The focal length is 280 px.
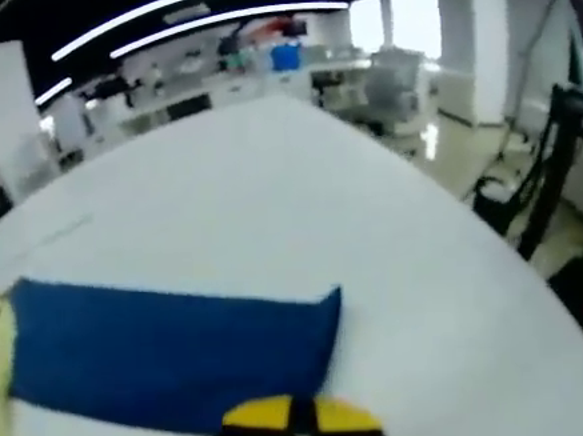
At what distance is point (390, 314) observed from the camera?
155 millimetres

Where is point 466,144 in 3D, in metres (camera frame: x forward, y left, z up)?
(2.526, -1.844, 0.873)

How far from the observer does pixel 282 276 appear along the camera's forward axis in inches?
7.71

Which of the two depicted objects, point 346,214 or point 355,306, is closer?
point 355,306

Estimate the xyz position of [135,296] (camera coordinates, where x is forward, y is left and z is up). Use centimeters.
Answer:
(20.1, 13.1, -6.1)

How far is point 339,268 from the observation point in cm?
19.4

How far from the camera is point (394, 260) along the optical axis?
19.2cm

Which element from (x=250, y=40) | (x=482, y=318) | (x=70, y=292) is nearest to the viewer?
(x=482, y=318)

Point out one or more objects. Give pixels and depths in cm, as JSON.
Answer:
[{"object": "blue sleeve", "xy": [172, 351], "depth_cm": 15.3}, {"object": "white tabletop", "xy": [392, 256], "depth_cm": 19.5}]

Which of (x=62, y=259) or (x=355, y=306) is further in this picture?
(x=62, y=259)

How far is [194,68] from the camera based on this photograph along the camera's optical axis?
5.125m

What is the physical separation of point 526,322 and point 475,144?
3167 millimetres

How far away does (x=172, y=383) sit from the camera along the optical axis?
13.3 cm

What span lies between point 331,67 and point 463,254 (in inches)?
100.86

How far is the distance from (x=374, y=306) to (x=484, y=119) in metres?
4.112

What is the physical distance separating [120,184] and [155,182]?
4.40 inches

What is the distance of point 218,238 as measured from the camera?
0.819 ft

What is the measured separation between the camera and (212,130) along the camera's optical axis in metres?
0.630
